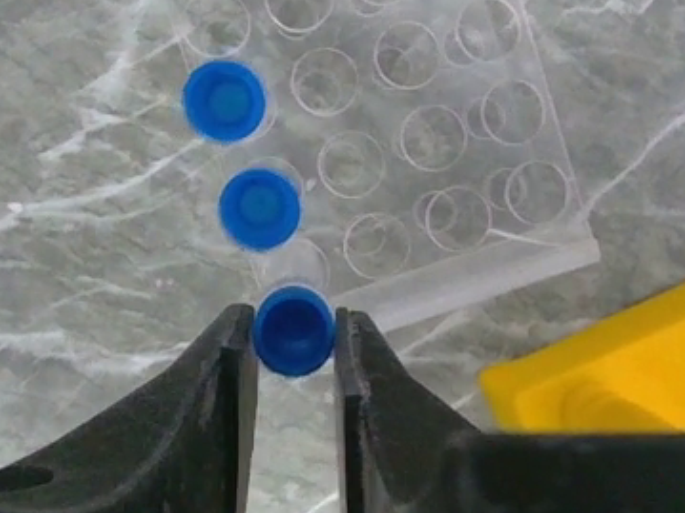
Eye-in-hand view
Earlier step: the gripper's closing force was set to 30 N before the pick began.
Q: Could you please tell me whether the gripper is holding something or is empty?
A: Holding something
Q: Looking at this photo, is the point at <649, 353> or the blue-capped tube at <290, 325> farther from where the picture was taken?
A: The point at <649, 353>
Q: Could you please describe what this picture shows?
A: A dark gripper holds a round blue object beside a clear rack with round holes, with two more blue objects in line with it and part of a yellow object at the lower right, all on a grey marbled surface.
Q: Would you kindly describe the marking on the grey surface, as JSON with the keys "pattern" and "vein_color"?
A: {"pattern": "marble-like veins", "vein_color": "white"}
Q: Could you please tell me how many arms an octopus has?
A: An octopus has eight arms.
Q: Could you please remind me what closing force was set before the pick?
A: 30 N
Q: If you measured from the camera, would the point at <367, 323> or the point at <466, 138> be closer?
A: The point at <367, 323>
